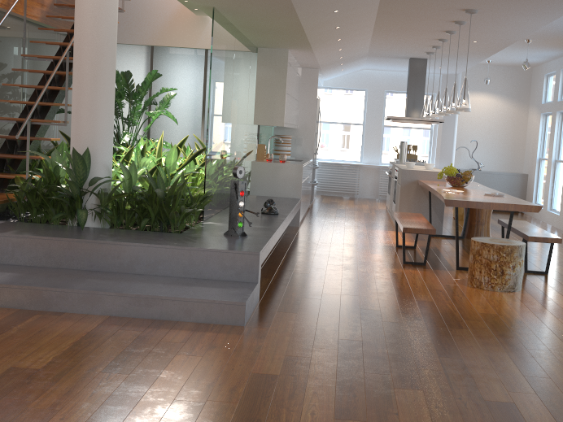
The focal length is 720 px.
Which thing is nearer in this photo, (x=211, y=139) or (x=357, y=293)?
(x=357, y=293)

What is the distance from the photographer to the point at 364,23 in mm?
8013

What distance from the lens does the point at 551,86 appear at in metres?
12.2

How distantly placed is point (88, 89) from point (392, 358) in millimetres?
3247

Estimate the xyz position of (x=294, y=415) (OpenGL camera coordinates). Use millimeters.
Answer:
(59, -889, -3151)

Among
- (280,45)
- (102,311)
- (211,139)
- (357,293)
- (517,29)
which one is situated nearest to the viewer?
(102,311)

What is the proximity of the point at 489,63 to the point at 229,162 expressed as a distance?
22.3 feet

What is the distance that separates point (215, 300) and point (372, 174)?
10.1m

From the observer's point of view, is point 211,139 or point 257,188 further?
point 257,188

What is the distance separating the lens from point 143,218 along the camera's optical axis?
19.1 feet

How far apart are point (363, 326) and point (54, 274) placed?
2.13 metres

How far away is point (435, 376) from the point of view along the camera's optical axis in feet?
12.3

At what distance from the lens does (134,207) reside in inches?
229

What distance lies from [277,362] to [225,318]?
2.50 feet

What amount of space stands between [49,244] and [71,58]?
3.09 m

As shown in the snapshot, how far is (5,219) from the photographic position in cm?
608

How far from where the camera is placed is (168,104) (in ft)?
30.4

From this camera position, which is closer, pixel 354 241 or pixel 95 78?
pixel 95 78

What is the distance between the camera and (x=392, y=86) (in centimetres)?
1408

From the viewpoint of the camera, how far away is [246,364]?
3.79 m

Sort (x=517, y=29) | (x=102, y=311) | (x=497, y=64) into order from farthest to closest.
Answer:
(x=497, y=64), (x=517, y=29), (x=102, y=311)

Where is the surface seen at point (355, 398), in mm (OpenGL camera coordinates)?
(347, -880, -3390)

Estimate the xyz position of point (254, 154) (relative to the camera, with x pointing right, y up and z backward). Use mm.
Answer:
(-362, 762, -9674)
